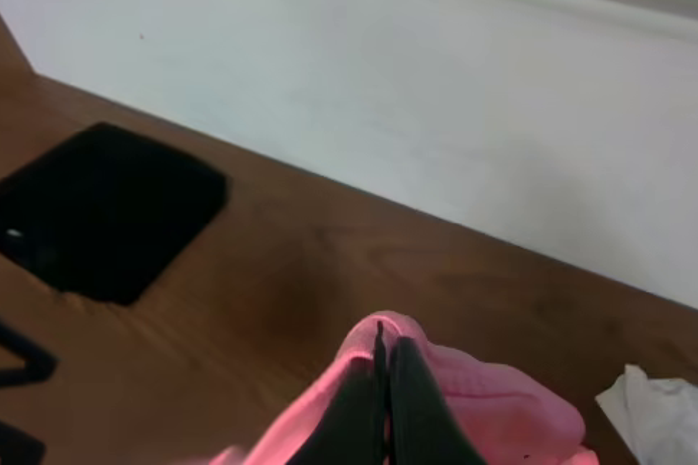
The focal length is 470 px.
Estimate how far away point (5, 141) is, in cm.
82.0
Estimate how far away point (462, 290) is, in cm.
65.3
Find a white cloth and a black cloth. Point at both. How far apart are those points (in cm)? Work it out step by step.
White cloth: at (678, 423), depth ≈ 51.5 cm
Black cloth: at (102, 208), depth ≈ 66.4 cm
Offset in the image plane ≈ 77.1 cm
Depth offset = 66.4 − 51.5 = 14.9 cm
Straight-line distance = √(offset in the image plane² + depth offset²) = √(77.1² + 14.9²) = 78.5 cm
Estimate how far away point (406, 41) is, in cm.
55.0
